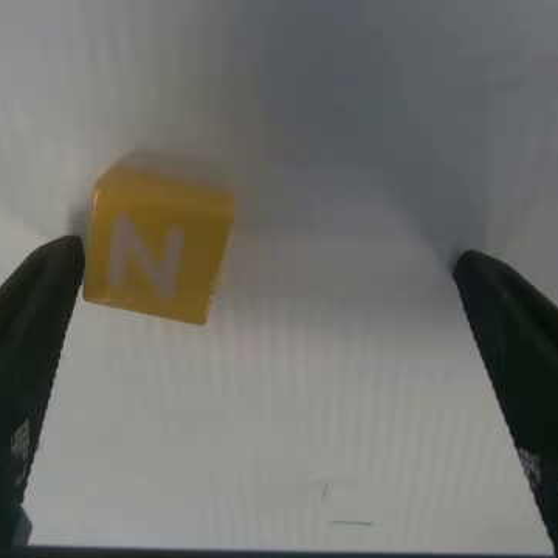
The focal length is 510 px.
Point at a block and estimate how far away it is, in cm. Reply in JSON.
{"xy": [163, 217], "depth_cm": 10.4}
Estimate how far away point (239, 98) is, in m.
0.108
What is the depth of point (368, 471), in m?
0.160
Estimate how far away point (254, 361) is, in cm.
14.1
